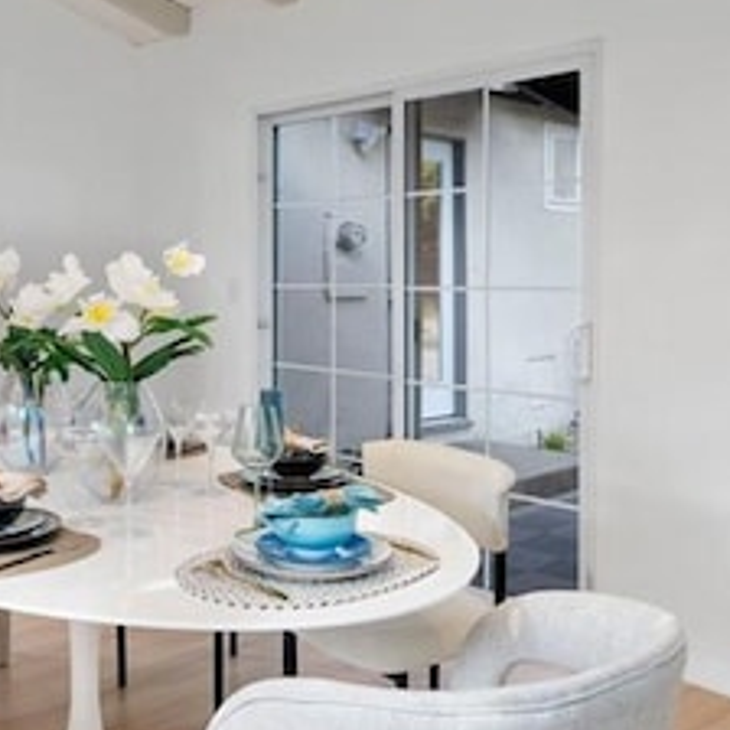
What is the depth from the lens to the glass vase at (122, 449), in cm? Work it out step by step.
Opposite edges: (124, 383), (124, 500)
Real span across the view ≈ 23.8 cm
Span in the image = 500 - 383 = 117 px
Focal length ≈ 980 px
Depth = focal length · real span / span in the image = 980 · 23.8 / 117 = 199.4 cm
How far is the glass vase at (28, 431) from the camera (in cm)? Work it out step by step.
Opposite edges: (20, 375), (23, 471)
Real span across the view ≈ 20.7 cm
Span in the image = √((23 - 20)² + (471 - 375)²) = 96 px
Depth = focal length · real span / span in the image = 980 · 20.7 / 96 = 211.3 cm
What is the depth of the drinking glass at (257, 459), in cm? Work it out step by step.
Opposite edges: (271, 391), (252, 493)
Real span across the view ≈ 22.0 cm
Span in the image = √((271 - 252)² + (493 - 391)²) = 104 px
Depth = focal length · real span / span in the image = 980 · 22.0 / 104 = 207.3 cm
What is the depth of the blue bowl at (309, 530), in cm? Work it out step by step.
Opposite edges: (261, 535), (357, 532)
Real span across the view ≈ 15.9 cm
Span in the image = √((357 - 261)² + (535 - 532)²) = 96 px
Depth = focal length · real span / span in the image = 980 · 15.9 / 96 = 162.3 cm
